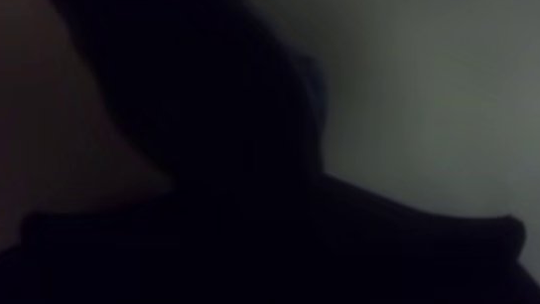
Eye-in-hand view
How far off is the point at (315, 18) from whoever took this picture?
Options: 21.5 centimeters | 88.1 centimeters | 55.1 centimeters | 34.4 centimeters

55.1 centimeters

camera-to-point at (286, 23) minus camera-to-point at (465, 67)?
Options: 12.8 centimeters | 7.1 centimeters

12.8 centimeters

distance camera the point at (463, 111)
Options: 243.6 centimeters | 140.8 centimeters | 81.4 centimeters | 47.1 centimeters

47.1 centimeters

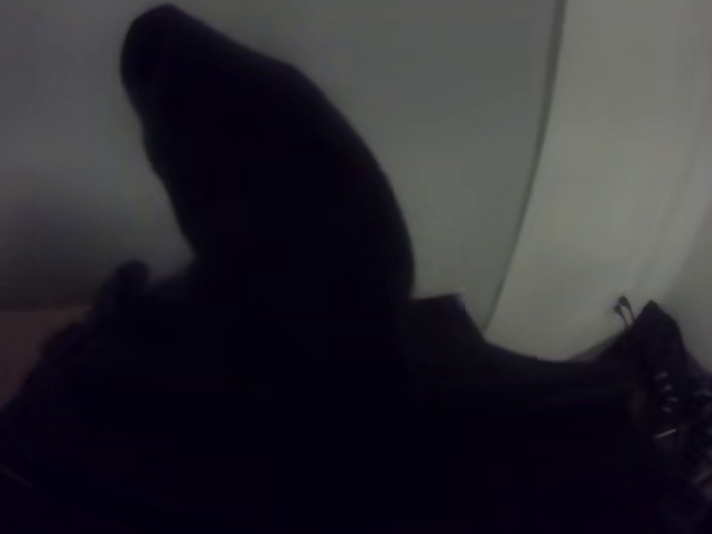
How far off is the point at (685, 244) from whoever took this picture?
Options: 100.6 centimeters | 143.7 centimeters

100.6 centimeters

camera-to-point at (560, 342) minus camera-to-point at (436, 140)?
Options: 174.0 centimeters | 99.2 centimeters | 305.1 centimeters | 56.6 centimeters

56.6 centimeters

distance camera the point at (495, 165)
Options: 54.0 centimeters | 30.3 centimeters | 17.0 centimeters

54.0 centimeters

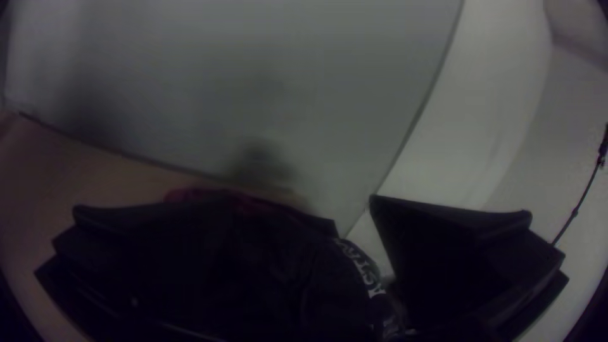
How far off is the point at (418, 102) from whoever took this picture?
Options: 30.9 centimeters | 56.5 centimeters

56.5 centimeters

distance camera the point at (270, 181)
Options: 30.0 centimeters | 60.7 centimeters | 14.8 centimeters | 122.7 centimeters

60.7 centimeters

